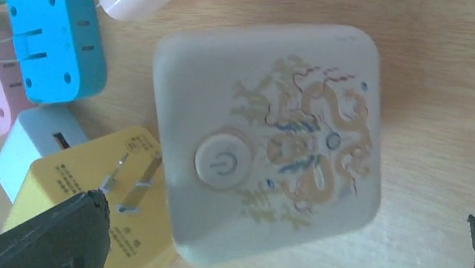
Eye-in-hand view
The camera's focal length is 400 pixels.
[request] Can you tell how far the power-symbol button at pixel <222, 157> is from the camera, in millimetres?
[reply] Approximately 90 millimetres.
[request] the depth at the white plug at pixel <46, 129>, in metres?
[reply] I'd say 0.213 metres.
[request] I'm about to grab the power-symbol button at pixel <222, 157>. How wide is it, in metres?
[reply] Around 0.013 metres across.
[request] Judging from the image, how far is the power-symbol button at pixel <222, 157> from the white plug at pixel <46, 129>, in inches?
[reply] About 6.7 inches, straight-line.
